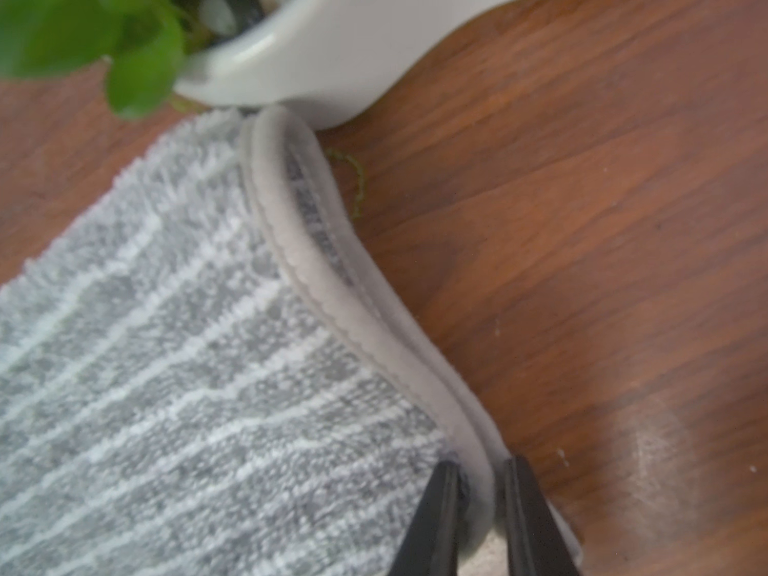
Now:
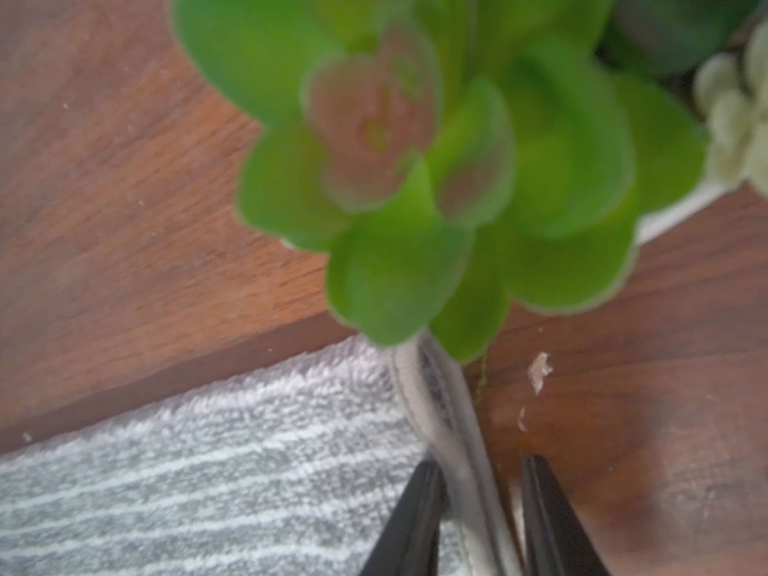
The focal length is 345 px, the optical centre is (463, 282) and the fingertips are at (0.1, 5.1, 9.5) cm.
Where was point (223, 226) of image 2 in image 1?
[41, 166]
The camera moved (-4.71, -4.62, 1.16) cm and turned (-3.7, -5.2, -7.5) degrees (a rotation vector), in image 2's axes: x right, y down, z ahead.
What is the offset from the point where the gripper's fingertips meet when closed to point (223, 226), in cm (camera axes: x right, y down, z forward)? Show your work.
Match in image 1: (41, 166)
Lens distortion: small
Without the rotation = (41, 166) rotated by (3.7, 5.2, 7.5) degrees = (120, 104)
Parallax in y = 104 − 226 = -122 px
Pixels from centre = 104 − 282 = -178 px
Depth = (focal length × move down − pixels from centre × move ahead) ÷ parallax = (345 × (-4.62) − (-178) × 1.16) ÷ (-122) = (-1593.9 − (-206.48)) ÷ (-122) = -1387.42 ÷ (-122) = 11.4 cm
Right of the camera = (x − centre x) × depth ÷ focal length = (223 − 463) × 11.4 ÷ 345 = -7.9 cm
Down from the camera = (y − centre y) × depth ÷ focal length = (226 − 282) × 11.4 ÷ 345 = -1.9 cm
From the fingertips = (right, down, depth) − fingertips = (-7.9, -1.9, 11.4) − (0.1, 5.1, 9.5) = (-8.0, -7.0, 1.9) cm
Between the fingers? no
